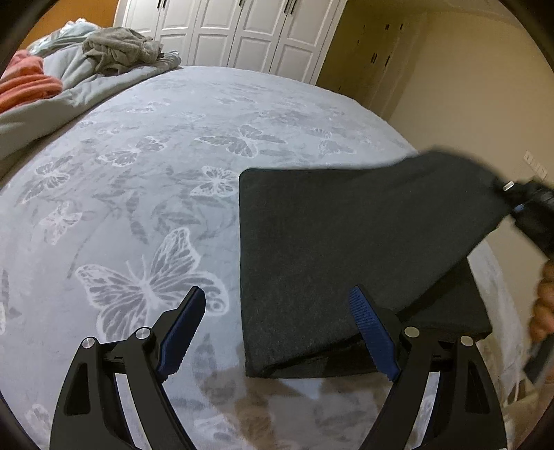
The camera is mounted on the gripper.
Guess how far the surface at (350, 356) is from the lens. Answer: I'd say 148 millimeters.
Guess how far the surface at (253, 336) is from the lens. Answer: I'd say 148 millimeters.
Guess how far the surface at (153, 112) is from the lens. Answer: I'd say 400 millimeters.
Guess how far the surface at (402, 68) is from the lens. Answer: I'd say 1923 millimeters.
